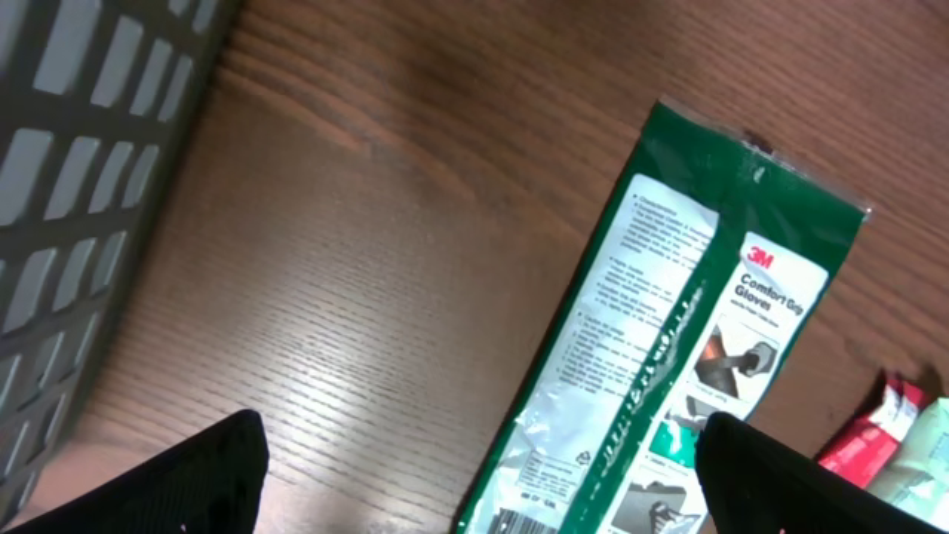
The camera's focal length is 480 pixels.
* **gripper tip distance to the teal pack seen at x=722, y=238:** 213 mm
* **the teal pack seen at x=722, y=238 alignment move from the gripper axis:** right by 131 mm, down by 26 mm
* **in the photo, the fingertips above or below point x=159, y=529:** above
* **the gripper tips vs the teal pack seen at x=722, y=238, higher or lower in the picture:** lower
